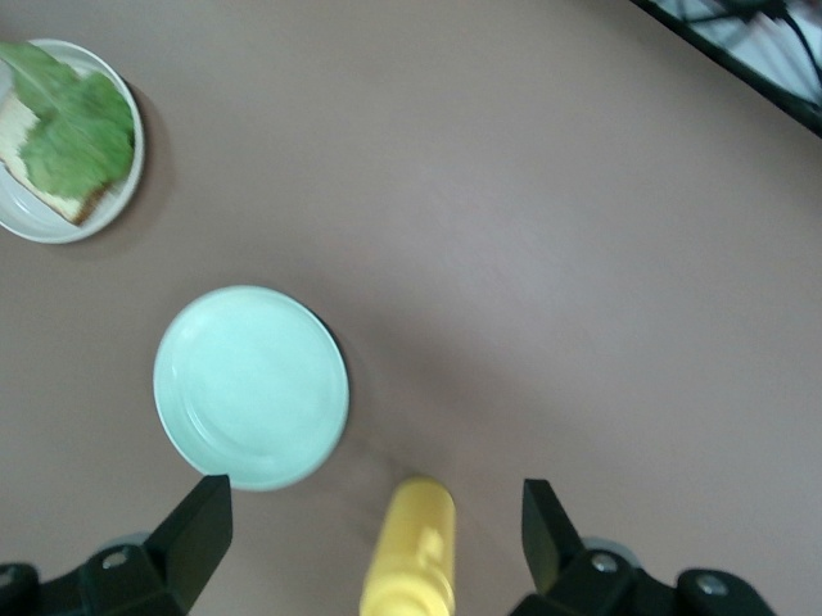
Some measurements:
how far from the yellow squeeze bottle are the gripper tips right now
Use cm.
Answer: 20.6
